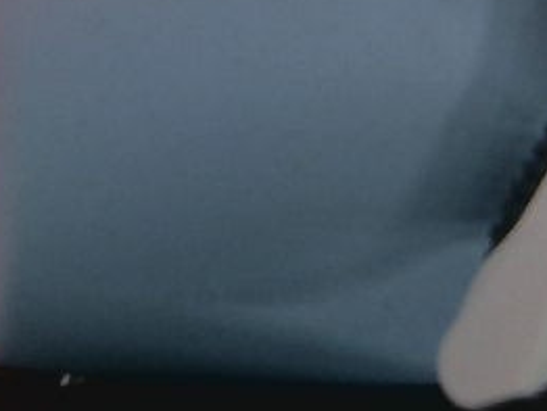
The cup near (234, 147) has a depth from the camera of 9.5 centimeters.
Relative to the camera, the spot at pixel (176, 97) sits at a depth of 9.5 centimeters.
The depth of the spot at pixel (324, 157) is 9.6 centimeters.
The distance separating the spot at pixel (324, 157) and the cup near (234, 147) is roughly 0.9 centimeters.
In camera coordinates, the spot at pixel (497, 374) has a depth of 8.0 centimeters.
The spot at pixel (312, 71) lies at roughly 9.6 centimeters from the camera.
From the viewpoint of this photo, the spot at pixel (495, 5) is 9.8 centimeters away.
